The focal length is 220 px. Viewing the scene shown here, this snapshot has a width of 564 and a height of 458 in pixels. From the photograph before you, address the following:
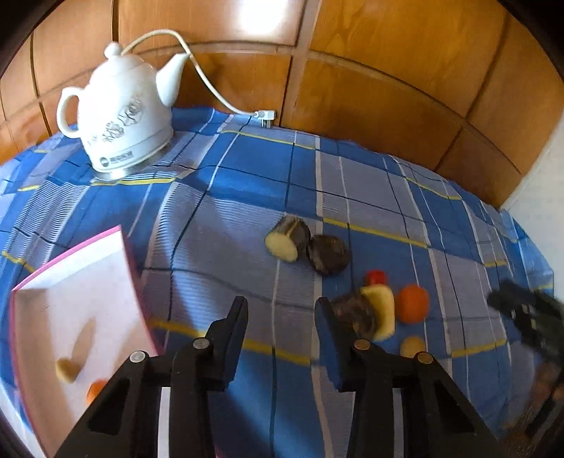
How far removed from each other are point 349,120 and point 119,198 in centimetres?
41.5

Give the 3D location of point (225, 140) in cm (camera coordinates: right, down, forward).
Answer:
(-8.6, -16.7, 30.7)

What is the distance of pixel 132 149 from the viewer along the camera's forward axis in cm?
22.2

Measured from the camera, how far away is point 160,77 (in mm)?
189

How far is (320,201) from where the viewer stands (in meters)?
0.27

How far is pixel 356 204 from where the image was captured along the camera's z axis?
0.903ft

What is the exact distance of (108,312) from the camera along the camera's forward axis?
0.14 metres

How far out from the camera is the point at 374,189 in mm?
305

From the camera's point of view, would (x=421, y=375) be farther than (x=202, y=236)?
No

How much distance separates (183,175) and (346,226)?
20.8 centimetres

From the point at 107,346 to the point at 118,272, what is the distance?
7.2 centimetres

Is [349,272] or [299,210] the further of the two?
[299,210]

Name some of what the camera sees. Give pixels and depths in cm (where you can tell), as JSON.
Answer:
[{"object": "white ceramic electric kettle", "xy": [120, 116], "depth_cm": 17.6}, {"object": "small tan fruit", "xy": [67, 368]}, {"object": "white pink-rimmed rectangular tray", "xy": [53, 299]}]

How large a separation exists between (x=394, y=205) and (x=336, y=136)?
20.3 centimetres

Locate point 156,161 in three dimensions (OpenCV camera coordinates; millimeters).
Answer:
(-182, -124, 264)

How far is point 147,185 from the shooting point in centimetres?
22.6

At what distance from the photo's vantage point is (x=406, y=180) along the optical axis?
34.2cm

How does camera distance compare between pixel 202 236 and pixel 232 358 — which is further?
pixel 202 236
